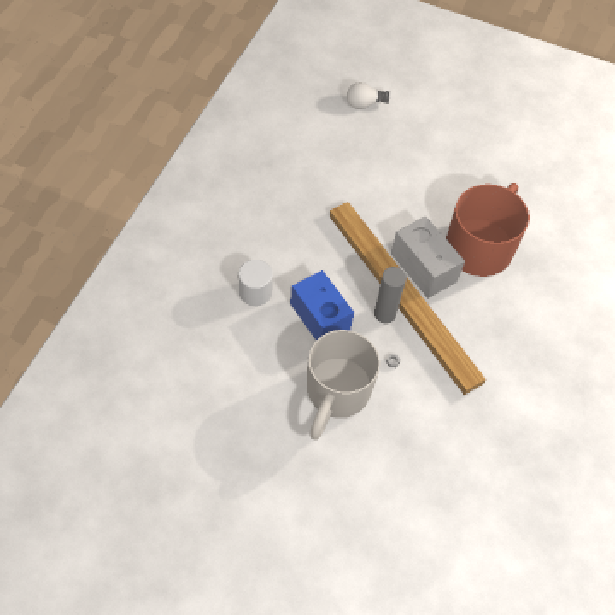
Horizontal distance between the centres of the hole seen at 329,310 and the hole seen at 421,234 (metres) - 0.140 m
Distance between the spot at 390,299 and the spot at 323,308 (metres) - 0.072 m
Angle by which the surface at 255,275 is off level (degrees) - 1°
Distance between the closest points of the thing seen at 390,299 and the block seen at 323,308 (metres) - 0.031 m
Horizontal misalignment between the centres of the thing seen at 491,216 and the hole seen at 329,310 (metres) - 0.209 m
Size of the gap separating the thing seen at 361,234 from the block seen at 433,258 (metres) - 0.008 m
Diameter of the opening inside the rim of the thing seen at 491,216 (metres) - 0.076 m
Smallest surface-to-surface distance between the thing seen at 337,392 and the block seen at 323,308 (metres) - 0.018 m
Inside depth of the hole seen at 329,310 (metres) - 0.011 m
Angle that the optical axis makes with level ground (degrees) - 60°
